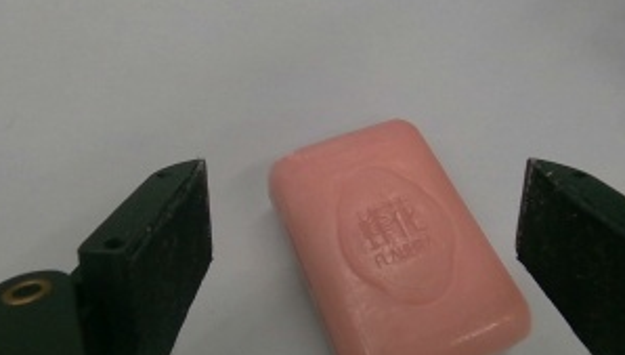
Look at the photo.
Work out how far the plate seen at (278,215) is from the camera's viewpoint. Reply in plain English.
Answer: I can't tell, because I don't see any plate.
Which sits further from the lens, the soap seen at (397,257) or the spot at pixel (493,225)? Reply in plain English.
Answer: In this photo, of the spot at pixel (493,225) and the soap seen at (397,257), the more distant one is the spot at pixel (493,225).
